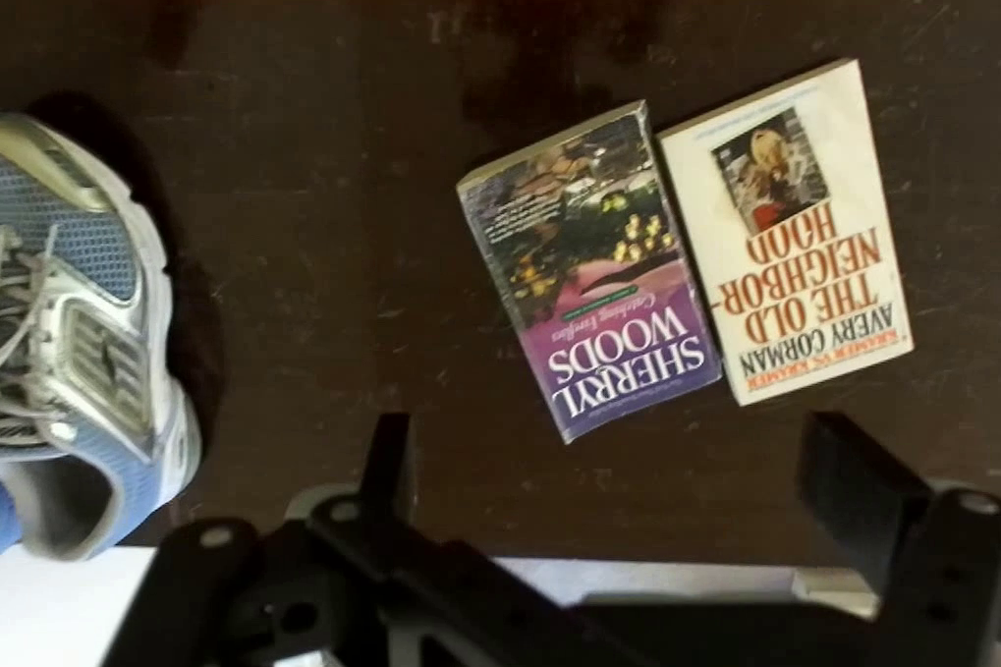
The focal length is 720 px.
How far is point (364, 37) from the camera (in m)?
0.401
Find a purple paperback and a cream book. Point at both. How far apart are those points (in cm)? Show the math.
Purple paperback: pixel (565, 203), depth ≈ 40.4 cm
Cream book: pixel (770, 159), depth ≈ 41.2 cm
Gap in the image plane ≈ 12.1 cm
Depth gap = 41.2 - 40.4 = 0.8 cm
Total distance = sqrt(gap in the image plane^2 + depth gap^2) = sqrt(12.1^2 + 0.8^2) = 12.1 cm
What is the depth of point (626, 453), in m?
0.499
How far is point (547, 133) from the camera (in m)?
0.417
